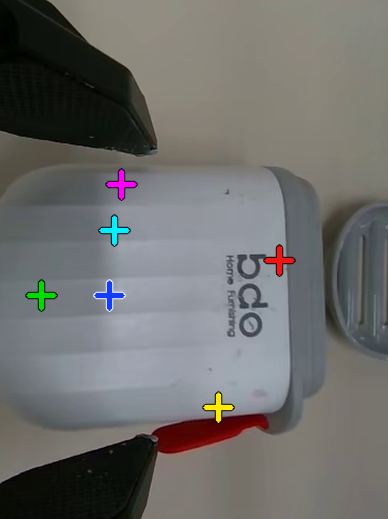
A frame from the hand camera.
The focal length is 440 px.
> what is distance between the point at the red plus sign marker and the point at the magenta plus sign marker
About 4.1 cm
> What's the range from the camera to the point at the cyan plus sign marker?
About 9.4 cm
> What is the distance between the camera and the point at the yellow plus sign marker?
About 10.3 cm
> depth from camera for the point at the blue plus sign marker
About 9.3 cm
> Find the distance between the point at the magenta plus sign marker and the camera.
About 9.7 cm
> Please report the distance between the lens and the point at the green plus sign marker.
About 9.0 cm
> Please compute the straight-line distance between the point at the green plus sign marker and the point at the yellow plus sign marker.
About 4.8 cm
